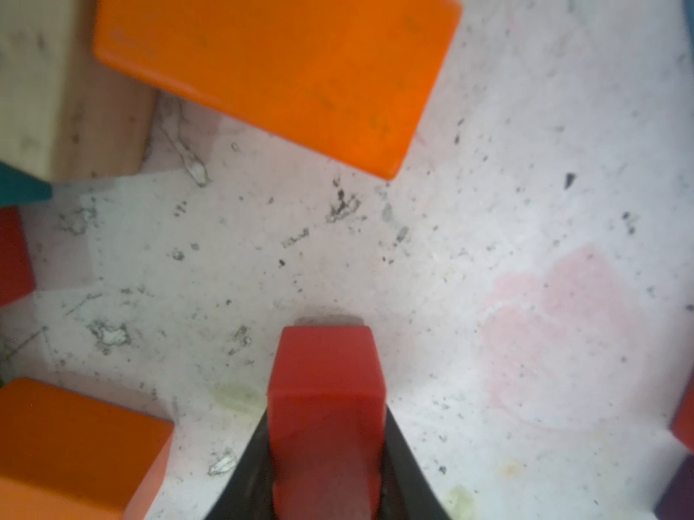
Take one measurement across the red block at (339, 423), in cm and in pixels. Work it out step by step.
Physical size ≈ 2.9 cm
Edges: (268, 423), (384, 423)
Size in pixels = 384 - 268 = 116 px
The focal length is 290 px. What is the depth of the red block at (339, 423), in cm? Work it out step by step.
Depth = focal length × physical size / size in pixels = 290 × 2.9 / 116 = 7.2 cm
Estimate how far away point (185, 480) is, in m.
0.118
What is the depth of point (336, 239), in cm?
8.9
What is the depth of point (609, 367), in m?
0.098
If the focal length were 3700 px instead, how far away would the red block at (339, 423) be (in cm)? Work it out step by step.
Depth = focal length × physical size / size in pixels = 3700 × 2.9 / 116 = 92.5 cm
